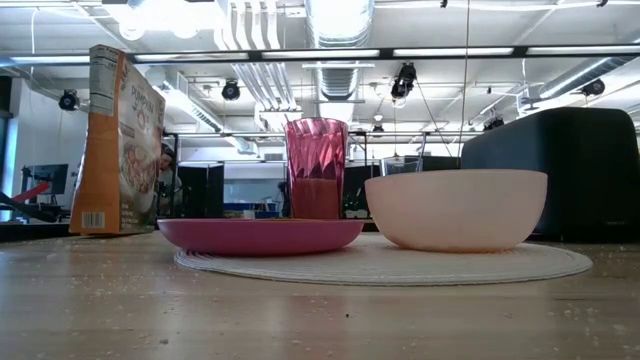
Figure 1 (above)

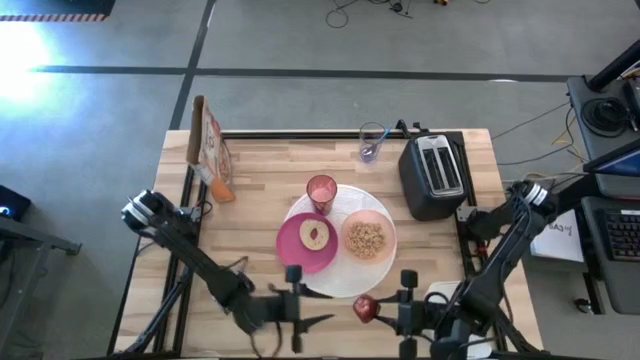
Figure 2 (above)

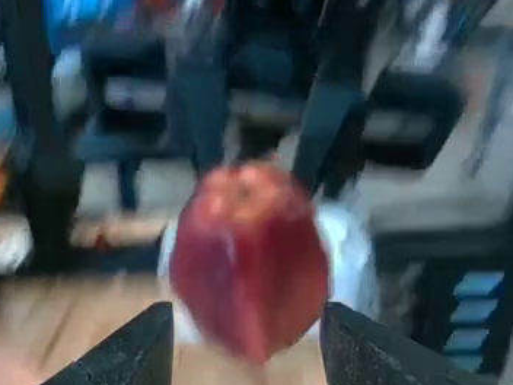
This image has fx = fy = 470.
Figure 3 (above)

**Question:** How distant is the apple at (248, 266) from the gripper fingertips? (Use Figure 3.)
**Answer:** 4.3 cm

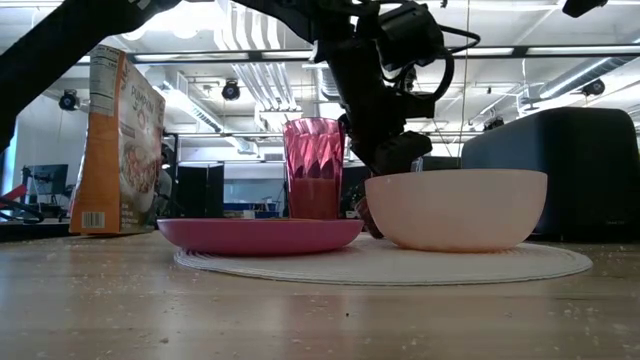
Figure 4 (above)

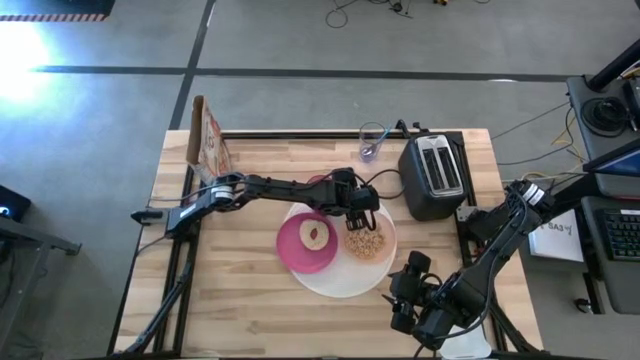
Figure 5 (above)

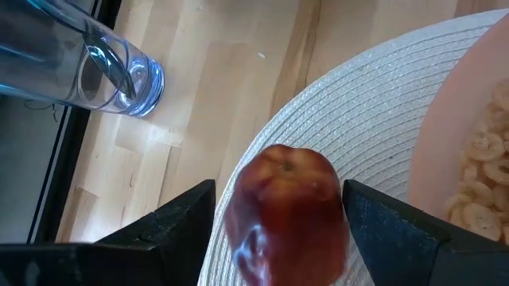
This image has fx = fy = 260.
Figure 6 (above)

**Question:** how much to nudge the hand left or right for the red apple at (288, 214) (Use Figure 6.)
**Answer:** 0.2 cm to the right

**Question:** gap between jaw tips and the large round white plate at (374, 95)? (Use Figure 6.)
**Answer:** 9.7 cm

